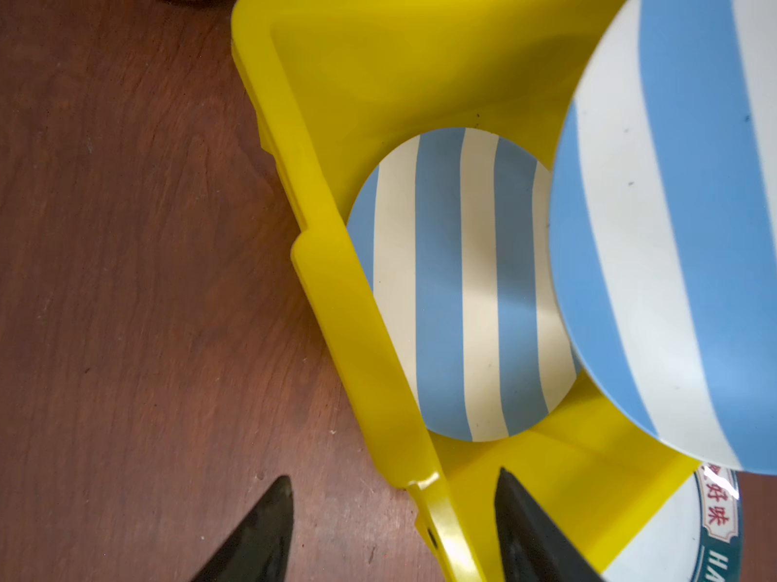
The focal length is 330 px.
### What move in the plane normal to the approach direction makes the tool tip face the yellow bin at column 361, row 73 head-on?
15 millimeters left, then 109 millimeters up.

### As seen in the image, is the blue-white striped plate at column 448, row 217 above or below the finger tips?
Above.

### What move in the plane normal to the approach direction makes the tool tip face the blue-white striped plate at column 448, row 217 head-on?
37 millimeters right, then 37 millimeters up.

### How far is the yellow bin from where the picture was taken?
158 millimeters.

